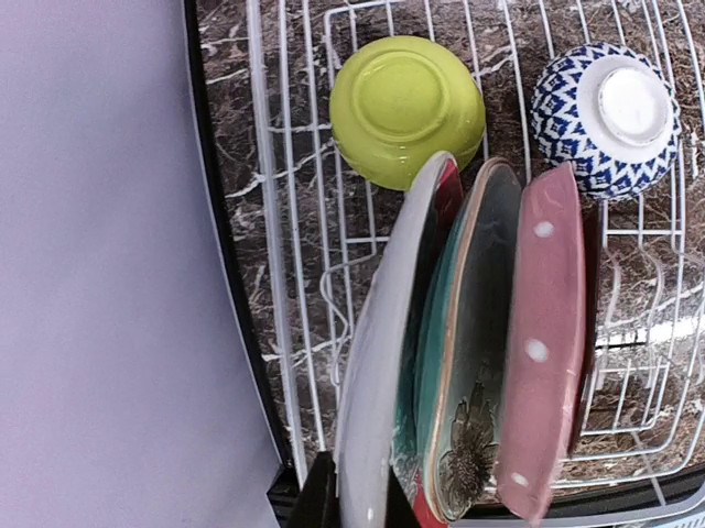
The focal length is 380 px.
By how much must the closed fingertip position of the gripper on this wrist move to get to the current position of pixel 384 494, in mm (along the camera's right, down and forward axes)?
(6, -7, -24)

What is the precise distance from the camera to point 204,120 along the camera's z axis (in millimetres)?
389

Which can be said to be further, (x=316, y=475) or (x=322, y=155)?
(x=322, y=155)

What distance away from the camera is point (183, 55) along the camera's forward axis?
37.1 cm

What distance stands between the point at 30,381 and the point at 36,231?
0.10m

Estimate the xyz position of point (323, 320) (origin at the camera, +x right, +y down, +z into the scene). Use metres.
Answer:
(-0.018, 0.049, 0.335)

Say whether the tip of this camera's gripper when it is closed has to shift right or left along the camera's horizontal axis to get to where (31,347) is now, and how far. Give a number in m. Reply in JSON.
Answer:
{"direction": "left", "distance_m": 0.212}

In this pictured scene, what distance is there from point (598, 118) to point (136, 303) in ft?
1.20

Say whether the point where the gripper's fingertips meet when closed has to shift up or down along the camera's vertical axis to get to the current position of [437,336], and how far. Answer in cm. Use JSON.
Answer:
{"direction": "up", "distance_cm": 3.3}

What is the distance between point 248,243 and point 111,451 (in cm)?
22.0

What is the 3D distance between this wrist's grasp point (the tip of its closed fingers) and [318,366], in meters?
0.26

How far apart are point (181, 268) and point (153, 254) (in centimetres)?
3.8

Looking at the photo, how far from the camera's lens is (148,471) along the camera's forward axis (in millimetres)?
260

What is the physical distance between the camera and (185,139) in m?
0.37

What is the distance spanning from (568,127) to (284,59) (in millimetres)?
240

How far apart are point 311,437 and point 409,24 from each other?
0.40m

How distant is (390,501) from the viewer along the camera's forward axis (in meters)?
0.07

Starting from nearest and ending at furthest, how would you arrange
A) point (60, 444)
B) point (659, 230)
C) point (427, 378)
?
point (427, 378)
point (60, 444)
point (659, 230)

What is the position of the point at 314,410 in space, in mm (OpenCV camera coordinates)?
(-29, 145, 358)

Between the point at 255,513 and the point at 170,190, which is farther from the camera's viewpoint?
the point at 255,513

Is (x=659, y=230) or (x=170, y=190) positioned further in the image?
(x=170, y=190)

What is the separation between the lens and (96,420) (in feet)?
0.74

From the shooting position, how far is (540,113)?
20.3 cm

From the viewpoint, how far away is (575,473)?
285 mm

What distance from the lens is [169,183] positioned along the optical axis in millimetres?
347

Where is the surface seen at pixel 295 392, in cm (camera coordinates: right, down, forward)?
(-4.7, 12.6, 36.0)

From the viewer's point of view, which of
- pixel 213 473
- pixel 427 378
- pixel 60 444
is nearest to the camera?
pixel 427 378
